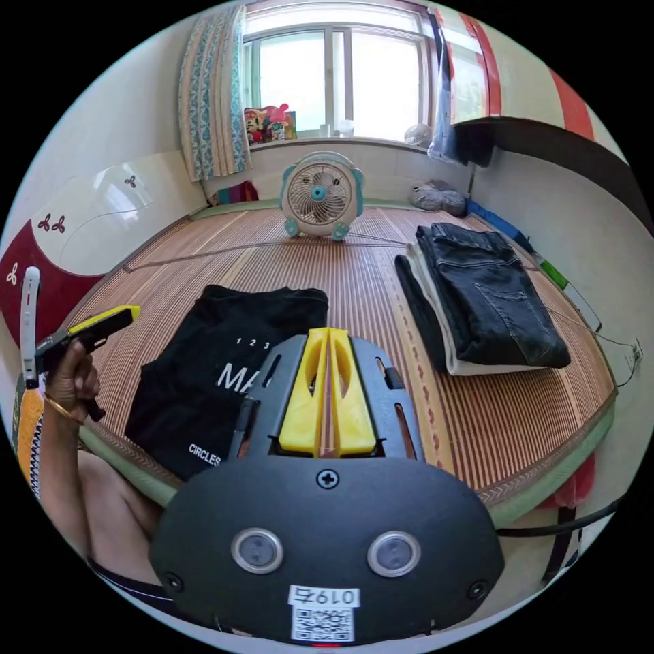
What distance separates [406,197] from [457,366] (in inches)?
65.49

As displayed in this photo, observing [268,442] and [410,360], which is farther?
[410,360]

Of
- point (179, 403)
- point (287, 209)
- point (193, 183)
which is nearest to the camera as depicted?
point (179, 403)

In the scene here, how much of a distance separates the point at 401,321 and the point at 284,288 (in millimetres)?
278

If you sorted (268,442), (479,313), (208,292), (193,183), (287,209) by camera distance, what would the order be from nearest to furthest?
(268,442)
(479,313)
(208,292)
(287,209)
(193,183)

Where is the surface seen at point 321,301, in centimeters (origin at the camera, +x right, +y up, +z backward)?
(-1.5, 6.0, -37.0)

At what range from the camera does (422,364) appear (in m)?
0.313

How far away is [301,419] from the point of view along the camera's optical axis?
67 mm

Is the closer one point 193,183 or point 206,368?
point 206,368

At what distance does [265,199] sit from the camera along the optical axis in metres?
1.359

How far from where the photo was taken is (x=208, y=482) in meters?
0.039

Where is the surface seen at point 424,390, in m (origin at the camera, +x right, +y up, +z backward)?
(0.156, -0.095, -0.282)

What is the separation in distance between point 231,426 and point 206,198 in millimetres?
2028

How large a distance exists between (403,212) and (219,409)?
1380 millimetres

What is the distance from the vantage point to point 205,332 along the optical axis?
34.9 centimetres

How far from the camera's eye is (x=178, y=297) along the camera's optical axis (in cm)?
45.5

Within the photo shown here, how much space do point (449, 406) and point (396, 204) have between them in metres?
1.464

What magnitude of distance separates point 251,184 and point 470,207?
1.813m

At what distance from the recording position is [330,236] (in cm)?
71.4

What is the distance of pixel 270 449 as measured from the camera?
2.21 inches

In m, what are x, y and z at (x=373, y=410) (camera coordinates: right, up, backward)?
(0.017, -0.031, -0.070)

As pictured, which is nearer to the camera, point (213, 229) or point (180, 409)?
point (180, 409)

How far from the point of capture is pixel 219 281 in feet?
1.631
